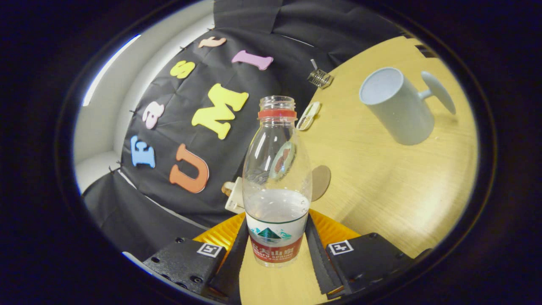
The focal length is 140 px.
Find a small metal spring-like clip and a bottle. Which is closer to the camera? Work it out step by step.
Small metal spring-like clip: at (320, 79), depth ~ 55.0 cm
Bottle: at (277, 173), depth ~ 9.3 cm
Compare the depths: 9.3 < 55.0
Closer to the camera: bottle
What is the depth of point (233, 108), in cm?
76.7
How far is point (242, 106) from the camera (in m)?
0.771
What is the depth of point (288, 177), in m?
0.094
